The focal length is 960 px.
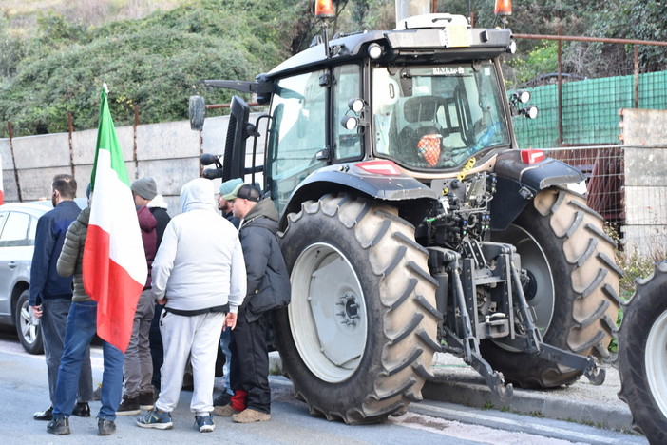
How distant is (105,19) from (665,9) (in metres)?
32.3

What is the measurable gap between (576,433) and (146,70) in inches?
904

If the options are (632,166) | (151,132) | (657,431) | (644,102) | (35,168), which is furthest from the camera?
(35,168)

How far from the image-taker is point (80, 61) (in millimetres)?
29531

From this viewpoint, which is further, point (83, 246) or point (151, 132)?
point (151, 132)

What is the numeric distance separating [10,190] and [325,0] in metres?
16.8

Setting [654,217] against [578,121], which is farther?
[578,121]

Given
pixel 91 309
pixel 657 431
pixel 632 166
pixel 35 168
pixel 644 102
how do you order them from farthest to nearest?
pixel 35 168 → pixel 644 102 → pixel 632 166 → pixel 91 309 → pixel 657 431

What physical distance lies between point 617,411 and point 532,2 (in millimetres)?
19594

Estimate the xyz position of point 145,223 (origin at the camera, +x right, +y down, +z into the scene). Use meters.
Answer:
(-1.56, 0.01, 7.97)

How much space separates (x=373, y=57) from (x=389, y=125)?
0.57m

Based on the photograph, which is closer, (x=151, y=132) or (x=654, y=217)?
(x=654, y=217)

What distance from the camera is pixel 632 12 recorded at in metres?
19.5

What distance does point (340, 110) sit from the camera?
24.8 ft

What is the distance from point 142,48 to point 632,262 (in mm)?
21468

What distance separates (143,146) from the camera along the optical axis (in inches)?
731

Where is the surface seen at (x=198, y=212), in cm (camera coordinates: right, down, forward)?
(-101, -7, 711)

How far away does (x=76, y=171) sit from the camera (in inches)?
815

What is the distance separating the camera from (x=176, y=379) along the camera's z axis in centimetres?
698

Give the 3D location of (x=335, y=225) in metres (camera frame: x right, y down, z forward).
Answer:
(0.02, 0.02, 6.99)

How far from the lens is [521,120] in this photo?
15078mm

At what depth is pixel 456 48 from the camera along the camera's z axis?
740 centimetres

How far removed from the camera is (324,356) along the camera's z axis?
7516 millimetres
